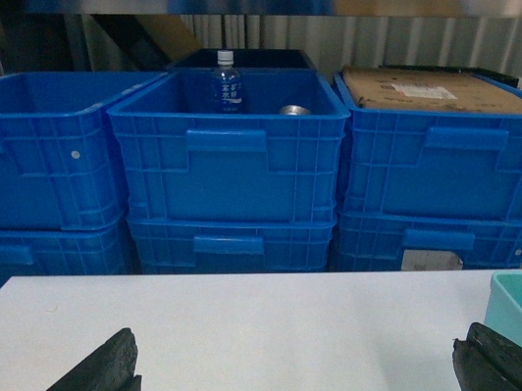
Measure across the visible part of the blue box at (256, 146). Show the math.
True span ~ 29.0 cm
Endpoints: (120, 145), (338, 147)
Span in pixels = sqrt((338 - 120)**2 + (147 - 145)**2) = 218 px
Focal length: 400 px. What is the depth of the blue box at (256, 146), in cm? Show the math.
Depth = focal length * true span / span in pixels = 400 * 29.0 / 218 = 53.2 cm
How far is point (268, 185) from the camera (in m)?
0.55
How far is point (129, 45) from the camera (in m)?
1.23
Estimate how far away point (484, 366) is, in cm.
9.2
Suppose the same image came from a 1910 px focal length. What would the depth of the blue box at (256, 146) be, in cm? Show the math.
Depth = focal length * true span / span in pixels = 1910 * 29.0 / 218 = 254.1 cm
